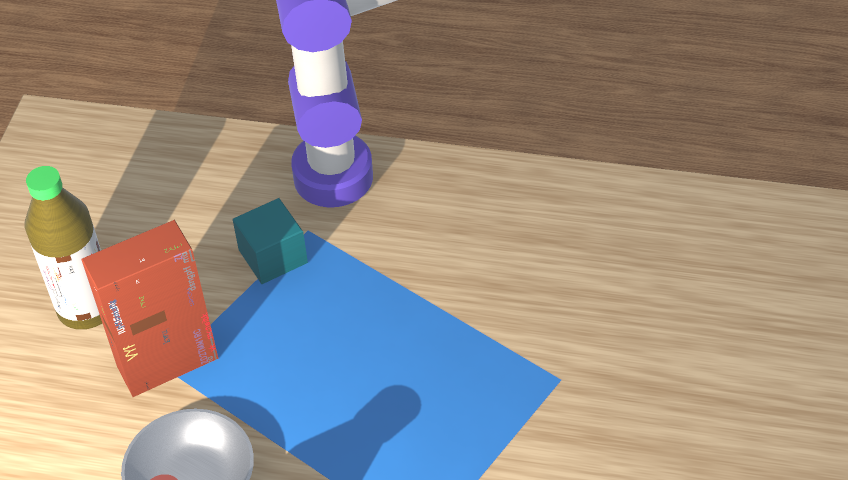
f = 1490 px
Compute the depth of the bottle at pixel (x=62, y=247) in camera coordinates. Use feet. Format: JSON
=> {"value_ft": 4.5}
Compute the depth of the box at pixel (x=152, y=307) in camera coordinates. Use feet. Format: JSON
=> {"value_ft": 4.4}
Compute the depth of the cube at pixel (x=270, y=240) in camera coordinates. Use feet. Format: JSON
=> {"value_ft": 4.8}
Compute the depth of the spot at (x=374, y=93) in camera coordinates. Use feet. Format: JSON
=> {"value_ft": 8.7}
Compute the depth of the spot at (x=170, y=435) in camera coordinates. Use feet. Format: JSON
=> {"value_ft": 4.5}
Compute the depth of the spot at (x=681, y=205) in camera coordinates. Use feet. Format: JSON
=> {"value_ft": 5.1}
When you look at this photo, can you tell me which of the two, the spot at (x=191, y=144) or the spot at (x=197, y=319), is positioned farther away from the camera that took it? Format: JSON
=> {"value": "spot at (x=191, y=144)"}
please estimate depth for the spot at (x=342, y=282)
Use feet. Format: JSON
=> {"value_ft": 4.9}
